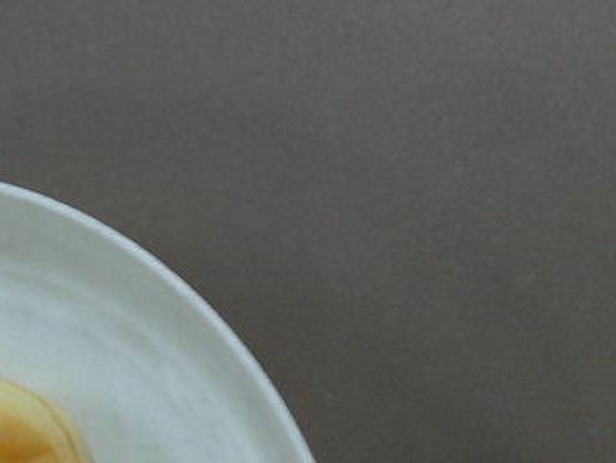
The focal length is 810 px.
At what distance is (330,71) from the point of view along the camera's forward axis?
0.181 metres

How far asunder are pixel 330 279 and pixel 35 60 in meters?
0.085

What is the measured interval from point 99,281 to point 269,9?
0.071 meters

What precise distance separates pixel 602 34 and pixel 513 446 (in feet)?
0.298

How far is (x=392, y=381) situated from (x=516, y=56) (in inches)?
2.98

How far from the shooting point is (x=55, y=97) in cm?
18.7

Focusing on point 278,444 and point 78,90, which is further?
point 78,90

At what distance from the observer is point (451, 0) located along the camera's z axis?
0.179m

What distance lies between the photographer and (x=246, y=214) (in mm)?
182

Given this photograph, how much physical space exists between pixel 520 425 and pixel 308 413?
4.6cm

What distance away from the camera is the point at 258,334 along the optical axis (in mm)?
180

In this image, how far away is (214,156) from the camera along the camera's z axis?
0.183 m

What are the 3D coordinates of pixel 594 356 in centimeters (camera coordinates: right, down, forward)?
(6.1, 2.7, 17.4)

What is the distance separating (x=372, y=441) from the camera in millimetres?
178

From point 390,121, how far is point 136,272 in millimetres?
64

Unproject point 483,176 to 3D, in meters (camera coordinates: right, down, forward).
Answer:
(0.038, -0.012, 0.177)

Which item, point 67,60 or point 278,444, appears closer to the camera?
point 278,444

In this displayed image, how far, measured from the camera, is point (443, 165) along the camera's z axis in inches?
7.02

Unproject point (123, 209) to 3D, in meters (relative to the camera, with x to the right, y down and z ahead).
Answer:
(-0.042, -0.005, 0.184)

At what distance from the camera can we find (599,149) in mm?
175
